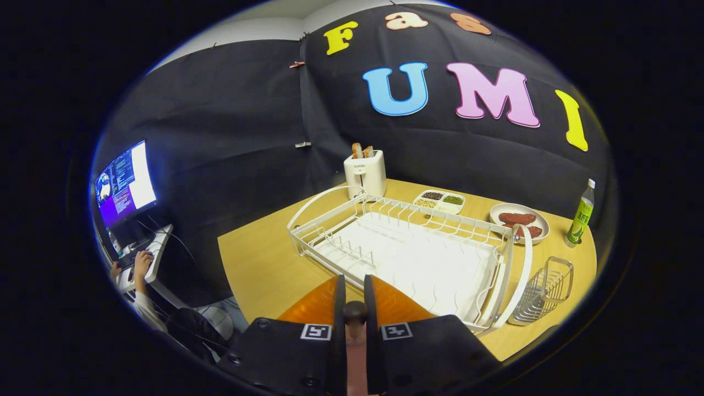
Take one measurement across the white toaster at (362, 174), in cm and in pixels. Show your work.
True span ≈ 13.0 cm
Edge pixels: (346, 177), (385, 172)
Apparent span = √((385 − 346)² + (177 − 172)²) = 39 px
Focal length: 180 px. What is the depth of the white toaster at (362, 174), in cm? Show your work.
Distance = focal length × true span / apparent span = 180 × 13.0 / 39 = 60.0 cm
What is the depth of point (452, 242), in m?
0.353
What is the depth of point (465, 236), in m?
0.365
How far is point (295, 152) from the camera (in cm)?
95.7
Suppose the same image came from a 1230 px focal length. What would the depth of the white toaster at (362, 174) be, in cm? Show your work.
Distance = focal length × true span / apparent span = 1230 × 13.0 / 39 = 410.0 cm
